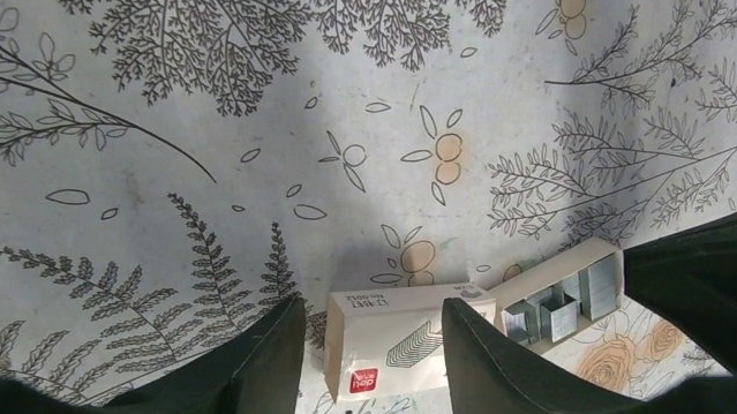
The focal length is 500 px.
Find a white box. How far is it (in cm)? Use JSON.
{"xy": [385, 352], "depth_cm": 15.2}
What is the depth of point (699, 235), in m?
0.164
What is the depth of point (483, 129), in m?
0.159
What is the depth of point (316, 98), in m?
0.133
